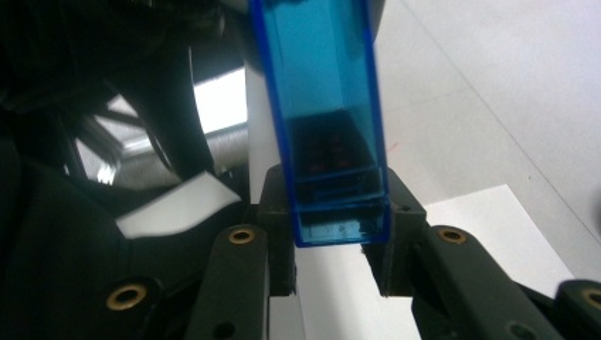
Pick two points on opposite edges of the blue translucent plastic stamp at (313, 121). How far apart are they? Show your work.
Real span ≈ 2.5 cm
Edge pixels: (275, 125), (380, 114)
Span in the image = √((380 − 275)² + (125 − 114)²) = 106 px
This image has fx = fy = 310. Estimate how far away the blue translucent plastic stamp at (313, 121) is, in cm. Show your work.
Distance = focal length × real span / span in the image = 310 × 2.5 / 106 = 7.3 cm
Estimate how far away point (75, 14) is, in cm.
25.9
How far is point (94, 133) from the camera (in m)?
1.24
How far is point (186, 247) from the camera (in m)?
0.25
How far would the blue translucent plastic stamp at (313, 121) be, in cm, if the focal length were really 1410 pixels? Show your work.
Distance = focal length × real span / span in the image = 1410 × 2.5 / 106 = 33.3 cm
